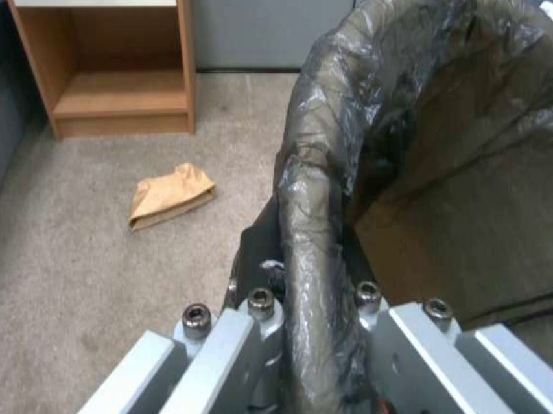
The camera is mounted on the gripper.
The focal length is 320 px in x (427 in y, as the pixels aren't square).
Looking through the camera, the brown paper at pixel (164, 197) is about 70.5 cm away.
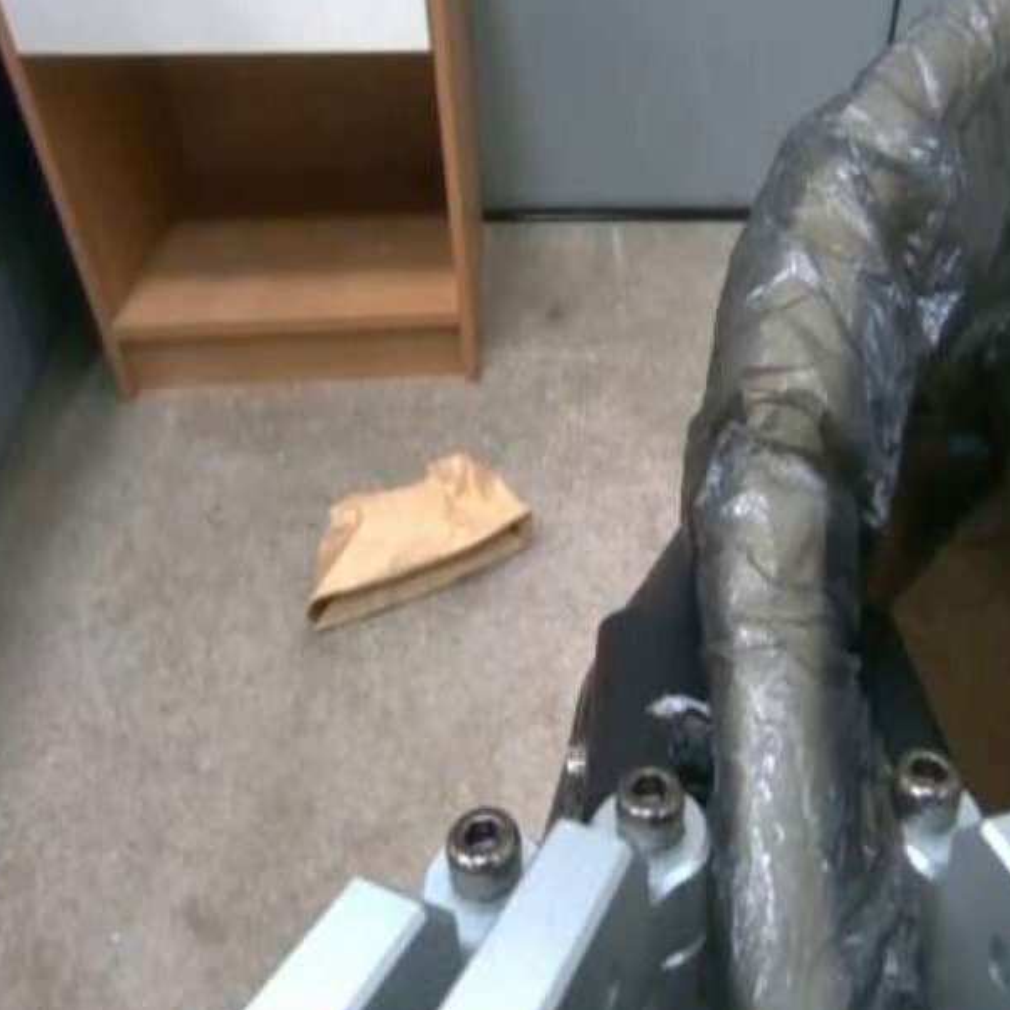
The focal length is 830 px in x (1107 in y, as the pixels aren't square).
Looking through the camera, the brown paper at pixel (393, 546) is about 70.5 cm away.
